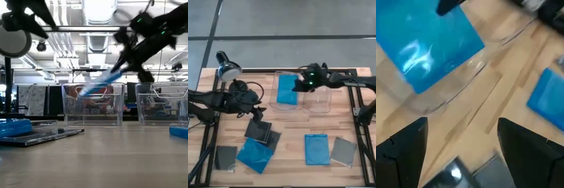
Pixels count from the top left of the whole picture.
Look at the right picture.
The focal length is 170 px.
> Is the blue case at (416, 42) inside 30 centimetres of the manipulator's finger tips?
yes
